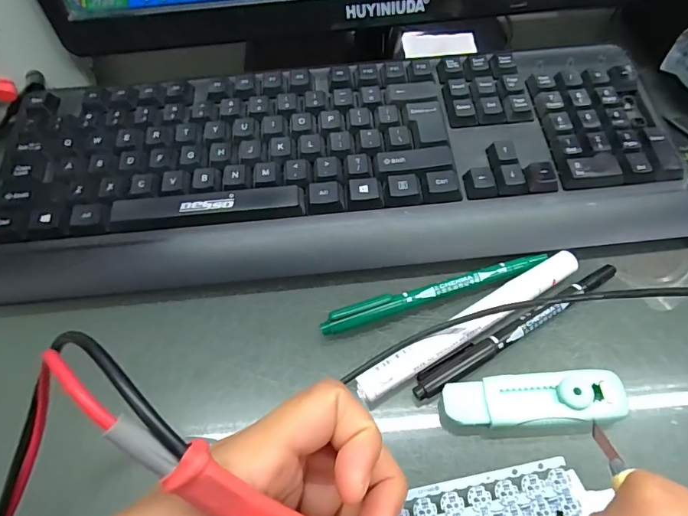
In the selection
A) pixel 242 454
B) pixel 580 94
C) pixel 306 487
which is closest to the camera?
pixel 242 454

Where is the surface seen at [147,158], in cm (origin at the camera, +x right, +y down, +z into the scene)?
(-12.4, -6.3, 28.7)

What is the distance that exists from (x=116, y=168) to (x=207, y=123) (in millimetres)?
63

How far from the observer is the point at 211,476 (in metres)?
0.12

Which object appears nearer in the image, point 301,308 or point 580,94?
point 301,308

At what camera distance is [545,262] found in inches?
9.95

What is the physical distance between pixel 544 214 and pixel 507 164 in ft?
0.13

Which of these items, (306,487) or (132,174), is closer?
(306,487)

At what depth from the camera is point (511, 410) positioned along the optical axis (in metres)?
0.21

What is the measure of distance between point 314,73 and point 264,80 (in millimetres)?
36

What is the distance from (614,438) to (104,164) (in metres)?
0.33

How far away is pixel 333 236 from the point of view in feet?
0.86

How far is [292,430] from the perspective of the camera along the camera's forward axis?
14.8cm

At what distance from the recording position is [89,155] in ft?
0.95

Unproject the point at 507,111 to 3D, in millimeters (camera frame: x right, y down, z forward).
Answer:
(109, -98, 288)

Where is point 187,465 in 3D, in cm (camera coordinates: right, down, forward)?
(-4.0, 5.4, 11.7)

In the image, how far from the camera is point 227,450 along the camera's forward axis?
0.454 ft

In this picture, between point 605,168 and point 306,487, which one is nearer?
point 306,487

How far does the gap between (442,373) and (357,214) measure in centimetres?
10.5

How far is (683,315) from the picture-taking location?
0.782ft

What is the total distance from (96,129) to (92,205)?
0.06 meters

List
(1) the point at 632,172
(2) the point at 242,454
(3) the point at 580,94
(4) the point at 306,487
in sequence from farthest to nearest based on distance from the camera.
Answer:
(3) the point at 580,94, (1) the point at 632,172, (4) the point at 306,487, (2) the point at 242,454

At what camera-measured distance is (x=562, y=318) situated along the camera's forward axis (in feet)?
0.80
